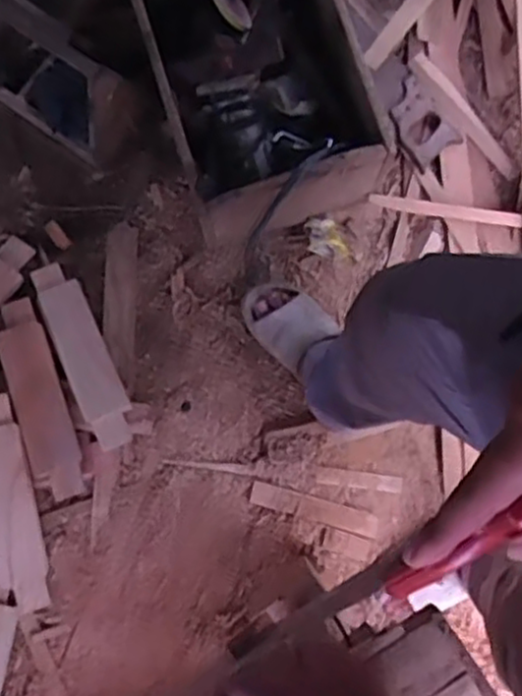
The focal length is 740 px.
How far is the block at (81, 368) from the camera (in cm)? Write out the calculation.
Opposite edges: (45, 266), (121, 446)
True size ≈ 33.8 cm
Size in pixels = √((121 - 45)² + (446 - 266)²) = 195 px
Depth = focal length × true size / size in pixels = 740 × 33.8 / 195 = 128.3 cm
